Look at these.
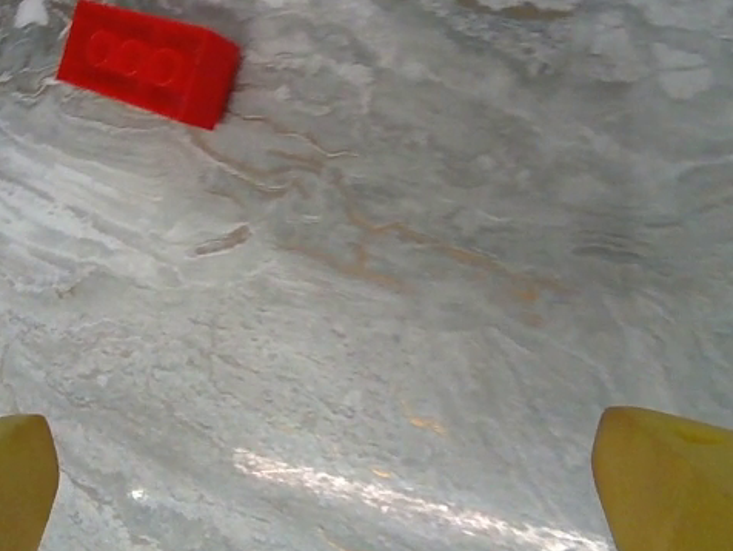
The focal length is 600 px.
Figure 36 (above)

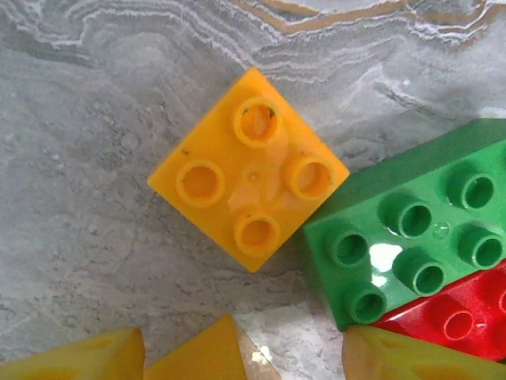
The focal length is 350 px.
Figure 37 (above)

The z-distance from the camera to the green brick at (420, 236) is 8 cm.
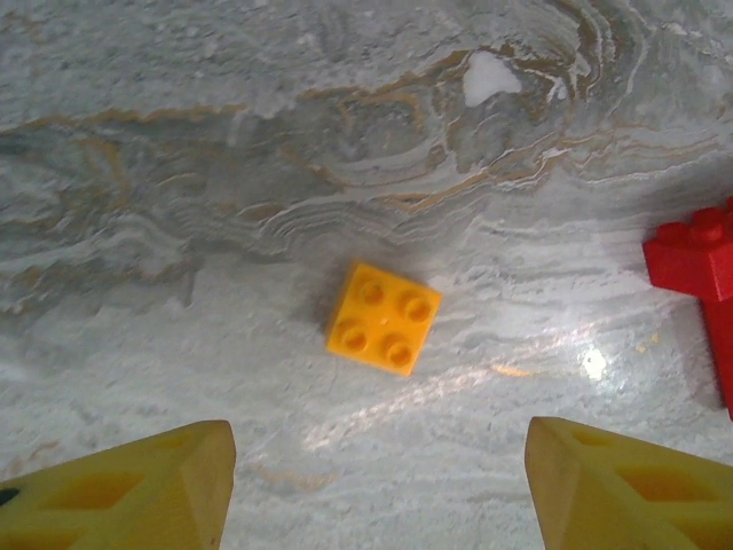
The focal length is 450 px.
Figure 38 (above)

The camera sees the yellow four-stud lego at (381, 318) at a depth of 15 cm.
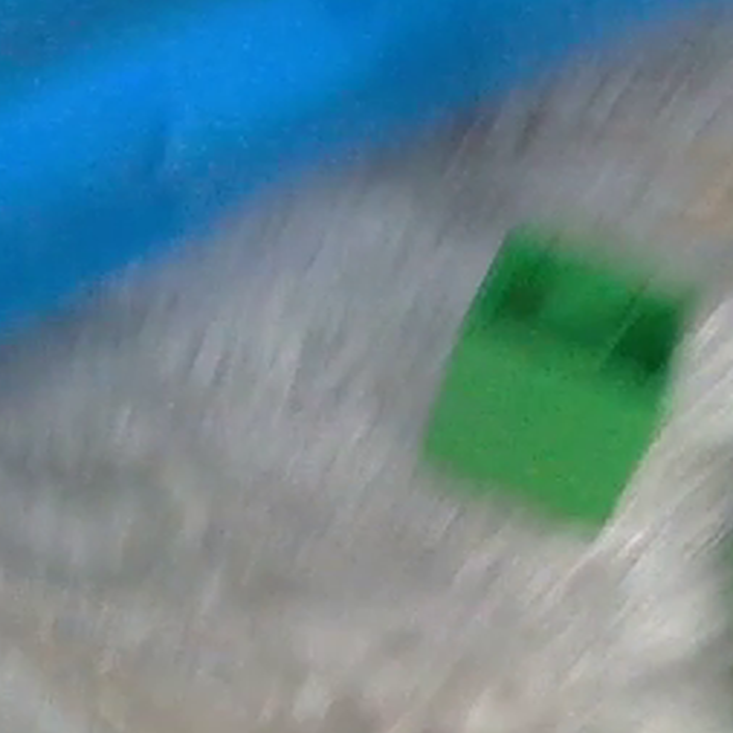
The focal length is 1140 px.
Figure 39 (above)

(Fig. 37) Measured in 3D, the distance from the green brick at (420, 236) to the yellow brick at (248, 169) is 4 cm.
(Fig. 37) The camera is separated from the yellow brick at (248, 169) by 7 cm.
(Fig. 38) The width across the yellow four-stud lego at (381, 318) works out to 3 cm.
